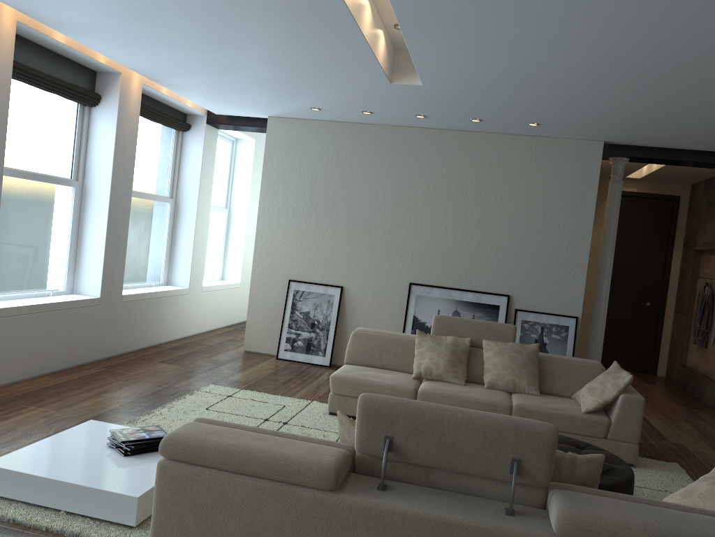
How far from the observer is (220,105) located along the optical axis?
7.45 m

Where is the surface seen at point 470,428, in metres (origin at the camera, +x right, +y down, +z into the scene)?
(0.44, 0.62, 2.41)

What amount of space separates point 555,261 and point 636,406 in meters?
2.51

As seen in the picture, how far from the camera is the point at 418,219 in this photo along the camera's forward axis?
293 inches

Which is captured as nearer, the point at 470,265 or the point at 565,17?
the point at 565,17

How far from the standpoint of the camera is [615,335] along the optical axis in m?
9.84

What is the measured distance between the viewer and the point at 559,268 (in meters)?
7.11

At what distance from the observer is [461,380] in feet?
18.1

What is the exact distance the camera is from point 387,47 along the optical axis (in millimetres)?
5196

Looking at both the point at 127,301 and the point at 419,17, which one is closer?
the point at 419,17

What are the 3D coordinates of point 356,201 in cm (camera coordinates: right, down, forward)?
(-1, -83, 759)

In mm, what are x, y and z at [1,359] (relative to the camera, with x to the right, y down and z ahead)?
(-2998, 768, 5217)

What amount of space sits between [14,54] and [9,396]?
2891 millimetres

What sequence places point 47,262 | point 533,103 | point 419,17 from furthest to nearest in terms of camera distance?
point 47,262 > point 533,103 > point 419,17

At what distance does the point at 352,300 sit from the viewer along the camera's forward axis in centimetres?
762

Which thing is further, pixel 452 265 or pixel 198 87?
pixel 452 265

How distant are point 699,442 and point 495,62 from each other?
4.17m

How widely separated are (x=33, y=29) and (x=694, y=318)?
342 inches

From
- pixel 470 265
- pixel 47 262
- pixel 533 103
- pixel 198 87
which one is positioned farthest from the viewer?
pixel 470 265

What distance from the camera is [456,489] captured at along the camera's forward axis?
99.7 inches

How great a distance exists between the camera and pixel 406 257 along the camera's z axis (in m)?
7.47

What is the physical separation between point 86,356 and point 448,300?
4.01 metres

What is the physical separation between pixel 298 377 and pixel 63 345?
2.38 meters
